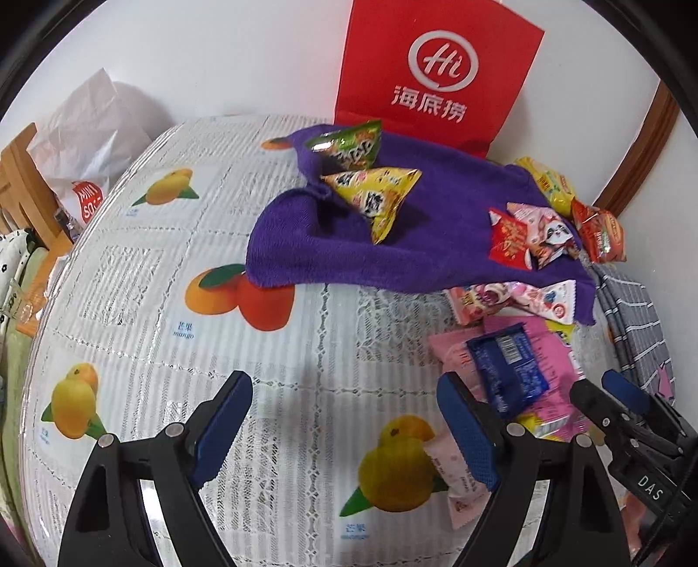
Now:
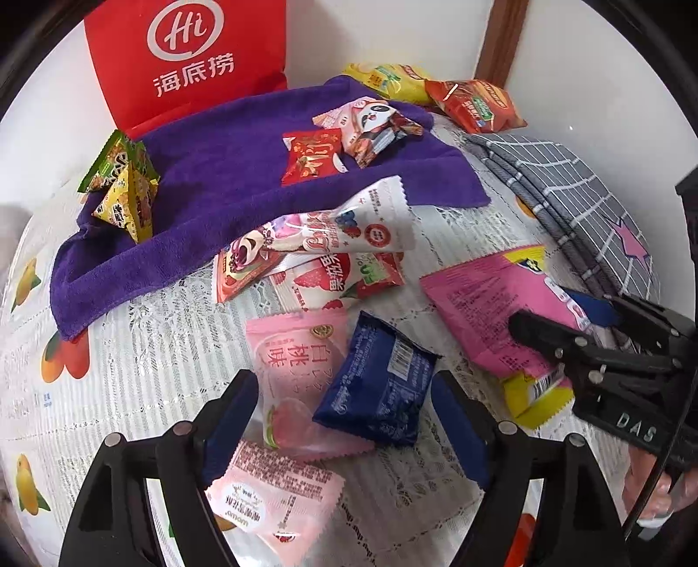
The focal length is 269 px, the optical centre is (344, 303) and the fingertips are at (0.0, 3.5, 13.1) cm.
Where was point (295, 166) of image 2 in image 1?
[501, 244]
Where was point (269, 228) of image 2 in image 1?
[506, 286]
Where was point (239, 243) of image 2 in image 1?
[484, 288]
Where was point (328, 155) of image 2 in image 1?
[522, 248]
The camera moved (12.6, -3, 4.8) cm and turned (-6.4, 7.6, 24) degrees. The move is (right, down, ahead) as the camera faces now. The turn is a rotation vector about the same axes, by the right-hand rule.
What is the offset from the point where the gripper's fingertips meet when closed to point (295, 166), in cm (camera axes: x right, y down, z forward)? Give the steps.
Match in image 1: (501, 244)
Lens distortion: too large to triangulate
Depth by eye ≈ 19.7 cm
Right of the camera ≈ -4.0 cm
Down from the camera ≈ -11.2 cm
Offset = (right, down, depth) - fingertips = (-4.0, -11.2, 19.7) - (0.0, 3.5, 13.1) = (-4.0, -14.7, 6.6) cm
Between the fingers? no
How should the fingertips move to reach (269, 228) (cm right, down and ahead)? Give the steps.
Match in image 1: (506, 286)
Lens distortion: too large to triangulate
Depth by eye ≈ 13.8 cm
Right of the camera ≈ -4.1 cm
Down from the camera ≈ -4.1 cm
Offset = (right, down, depth) - fingertips = (-4.1, -4.1, 13.8) - (0.0, 3.5, 13.1) = (-4.1, -7.6, 0.7) cm
Between the fingers? no
